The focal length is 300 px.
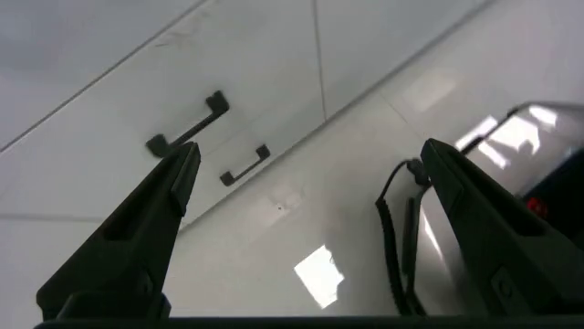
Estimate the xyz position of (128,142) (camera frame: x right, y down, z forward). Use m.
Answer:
(-0.159, -0.027, 0.289)

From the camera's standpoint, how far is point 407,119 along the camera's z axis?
2.328ft

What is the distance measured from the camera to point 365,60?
0.481 meters

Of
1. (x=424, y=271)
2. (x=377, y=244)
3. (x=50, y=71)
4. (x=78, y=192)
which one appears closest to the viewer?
(x=50, y=71)

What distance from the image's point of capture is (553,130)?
2.135 feet

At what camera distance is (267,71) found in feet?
1.110

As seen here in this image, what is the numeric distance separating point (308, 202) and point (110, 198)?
436 millimetres

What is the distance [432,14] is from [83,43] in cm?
53.3

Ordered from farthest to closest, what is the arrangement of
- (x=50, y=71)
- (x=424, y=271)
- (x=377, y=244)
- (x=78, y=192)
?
(x=377, y=244)
(x=424, y=271)
(x=78, y=192)
(x=50, y=71)

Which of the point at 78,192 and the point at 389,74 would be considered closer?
the point at 78,192

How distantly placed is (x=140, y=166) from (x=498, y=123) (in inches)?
29.24

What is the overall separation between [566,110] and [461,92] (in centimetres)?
21.8

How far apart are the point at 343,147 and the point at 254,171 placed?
257 millimetres

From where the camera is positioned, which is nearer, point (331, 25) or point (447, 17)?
point (331, 25)

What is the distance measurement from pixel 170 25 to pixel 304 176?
516 millimetres

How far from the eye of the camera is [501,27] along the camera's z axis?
2.394ft

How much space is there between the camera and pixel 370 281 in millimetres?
664

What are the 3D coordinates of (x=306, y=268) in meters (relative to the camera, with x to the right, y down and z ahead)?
(0.033, 0.223, 0.677)

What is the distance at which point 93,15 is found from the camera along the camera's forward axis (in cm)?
18.6

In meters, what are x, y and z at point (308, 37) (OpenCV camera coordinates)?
(0.019, -0.151, 0.337)

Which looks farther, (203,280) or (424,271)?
(203,280)

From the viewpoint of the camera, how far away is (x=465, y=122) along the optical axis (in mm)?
694

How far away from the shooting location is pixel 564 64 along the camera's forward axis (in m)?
0.697
